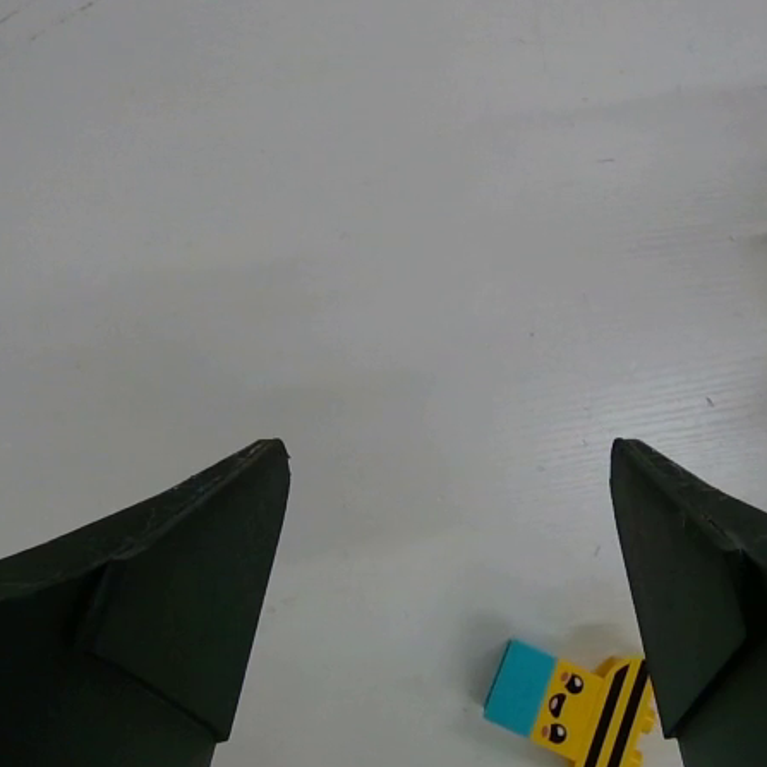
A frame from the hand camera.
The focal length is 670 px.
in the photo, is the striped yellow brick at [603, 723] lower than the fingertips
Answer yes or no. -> Yes.
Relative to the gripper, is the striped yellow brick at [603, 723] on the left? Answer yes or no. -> No
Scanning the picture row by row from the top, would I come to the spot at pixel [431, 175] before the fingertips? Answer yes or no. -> Yes.
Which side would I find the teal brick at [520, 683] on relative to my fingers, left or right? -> Right for the teal brick at [520, 683].
